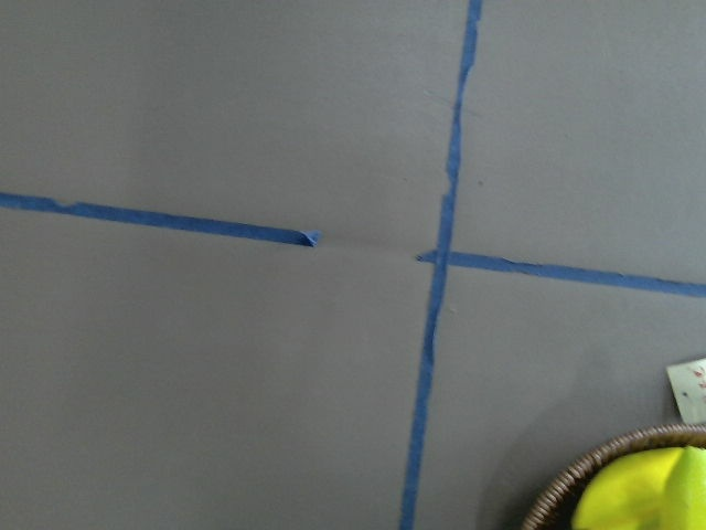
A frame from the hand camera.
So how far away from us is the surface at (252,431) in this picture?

Roughly 349 mm from the viewpoint.

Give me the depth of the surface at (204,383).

349 mm, roughly.

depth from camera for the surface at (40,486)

It's about 338 mm away.

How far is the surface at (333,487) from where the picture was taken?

350 mm from the camera.

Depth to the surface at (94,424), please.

Maybe 343 mm.

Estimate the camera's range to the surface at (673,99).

About 382 mm.

